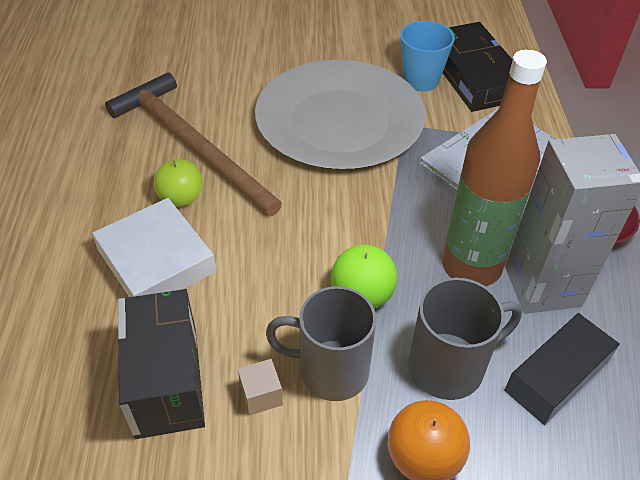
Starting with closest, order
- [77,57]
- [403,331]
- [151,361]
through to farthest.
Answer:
[151,361] < [403,331] < [77,57]

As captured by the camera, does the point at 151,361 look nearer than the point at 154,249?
Yes

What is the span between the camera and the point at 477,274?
32.59 inches

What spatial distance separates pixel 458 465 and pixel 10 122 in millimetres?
803

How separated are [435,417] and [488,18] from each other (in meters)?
0.823

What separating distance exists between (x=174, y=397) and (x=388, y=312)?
27.7 centimetres

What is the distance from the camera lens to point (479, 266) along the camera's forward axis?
2.677ft

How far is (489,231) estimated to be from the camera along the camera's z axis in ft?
2.523

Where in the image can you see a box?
(154, 251)

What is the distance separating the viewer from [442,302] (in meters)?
0.749

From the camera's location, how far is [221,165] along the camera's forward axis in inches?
37.37

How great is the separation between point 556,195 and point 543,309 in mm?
174

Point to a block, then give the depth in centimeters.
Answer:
(561,368), 73.0 centimeters

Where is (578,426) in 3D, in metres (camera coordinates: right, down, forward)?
(0.271, 0.195, 0.731)

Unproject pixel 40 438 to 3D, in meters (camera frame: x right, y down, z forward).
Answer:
(-0.287, 0.204, 0.716)

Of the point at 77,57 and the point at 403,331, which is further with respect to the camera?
the point at 77,57

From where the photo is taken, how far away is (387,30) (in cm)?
120.5

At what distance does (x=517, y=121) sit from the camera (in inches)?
26.72

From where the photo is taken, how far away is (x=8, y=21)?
1210 millimetres
